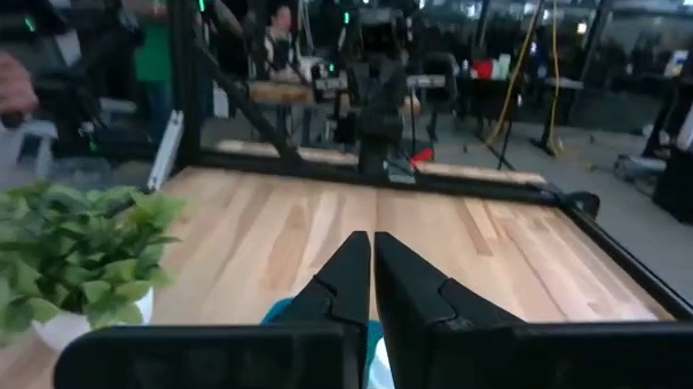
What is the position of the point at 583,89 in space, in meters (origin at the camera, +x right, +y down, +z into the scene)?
(2.856, -1.264, 4.446)

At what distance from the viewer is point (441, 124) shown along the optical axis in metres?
4.757

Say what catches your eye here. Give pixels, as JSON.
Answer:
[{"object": "basket", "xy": [280, 314]}]

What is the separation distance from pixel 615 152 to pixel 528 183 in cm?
462.6

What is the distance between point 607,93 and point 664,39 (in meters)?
0.737

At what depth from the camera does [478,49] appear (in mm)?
4210

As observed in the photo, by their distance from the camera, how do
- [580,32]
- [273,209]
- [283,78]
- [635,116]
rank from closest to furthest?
1. [273,209]
2. [283,78]
3. [580,32]
4. [635,116]

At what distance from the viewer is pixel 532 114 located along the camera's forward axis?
457.5 cm

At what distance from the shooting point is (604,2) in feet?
13.401

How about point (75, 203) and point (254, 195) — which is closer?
point (75, 203)

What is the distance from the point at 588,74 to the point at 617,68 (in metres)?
0.322

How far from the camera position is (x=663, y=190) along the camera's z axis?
304.4cm

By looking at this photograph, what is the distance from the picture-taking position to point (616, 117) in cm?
451.5

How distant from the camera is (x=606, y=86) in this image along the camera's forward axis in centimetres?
437.7

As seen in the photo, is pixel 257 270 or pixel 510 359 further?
pixel 257 270

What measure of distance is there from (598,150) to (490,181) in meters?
4.564

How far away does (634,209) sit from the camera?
2.953 metres

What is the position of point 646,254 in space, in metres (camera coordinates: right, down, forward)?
(1.864, 0.373, 2.312)
